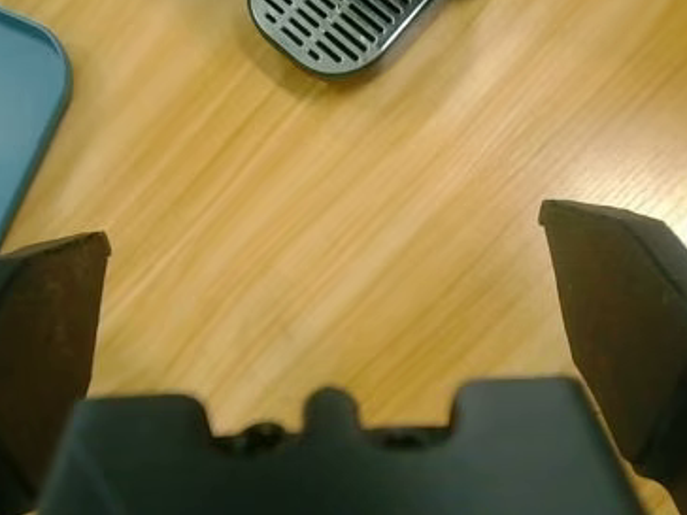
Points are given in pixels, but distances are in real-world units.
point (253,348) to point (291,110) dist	13 cm
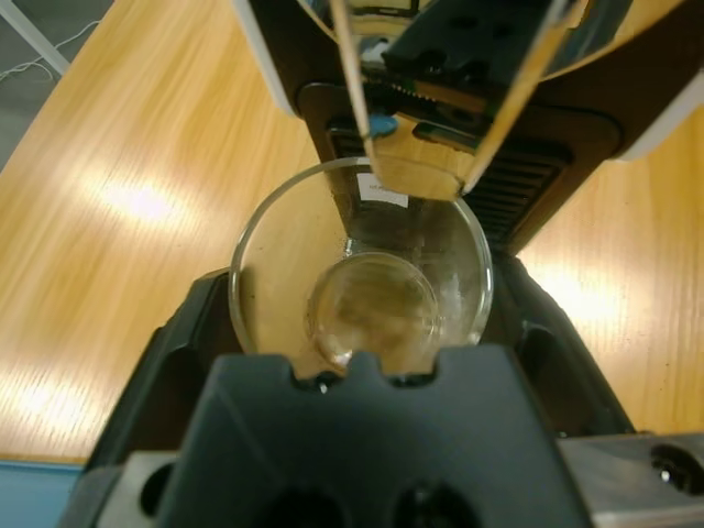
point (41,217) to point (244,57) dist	21 cm
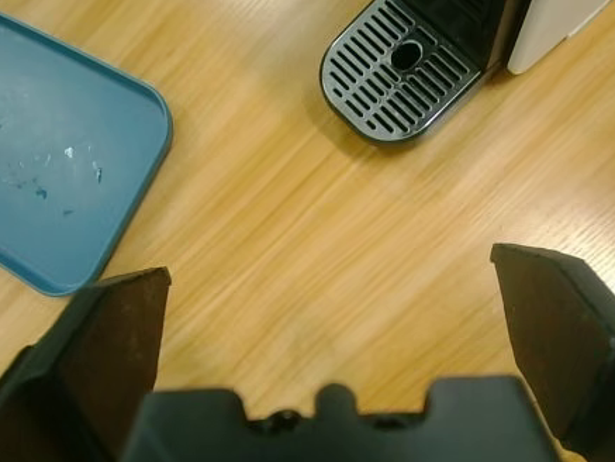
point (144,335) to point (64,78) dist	33 cm
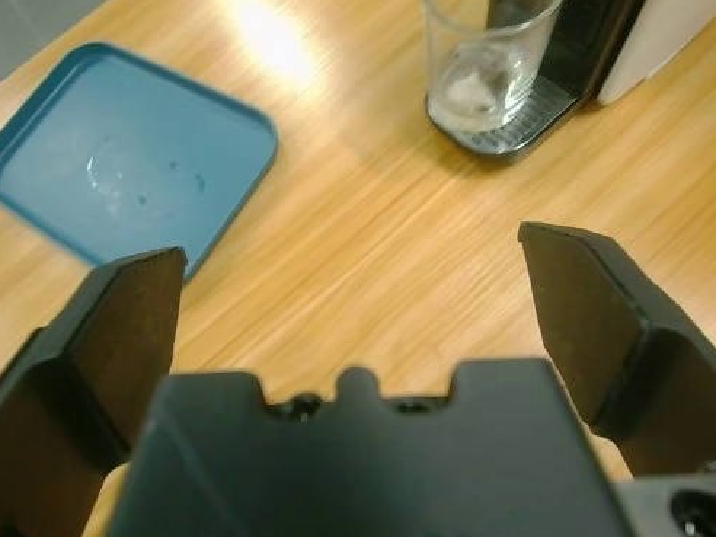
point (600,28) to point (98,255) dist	36 cm
